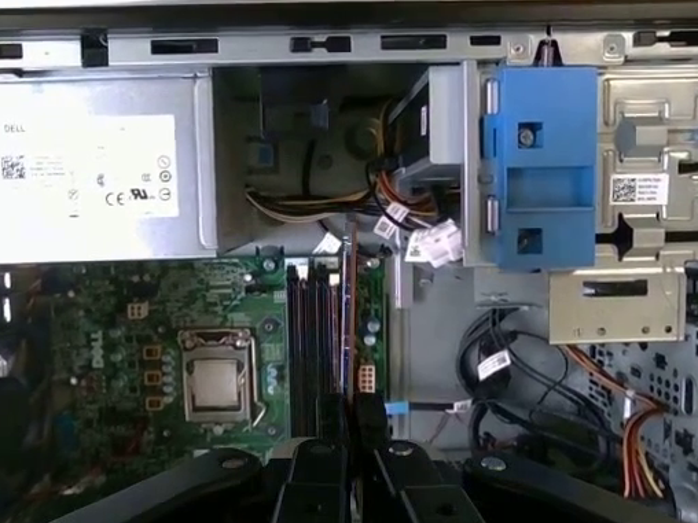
**I need the length of the blue drive bracket at pixel (540, 133). Tell me briefly.**
Approximately 3.2 inches.

**Is the blue drive bracket at pixel (540, 133)'s width under 0.9 inches?**
no

**How much distance separates the camera from the blue drive bracket at pixel (540, 133)? Tell me briefly.**
About 8.7 inches.

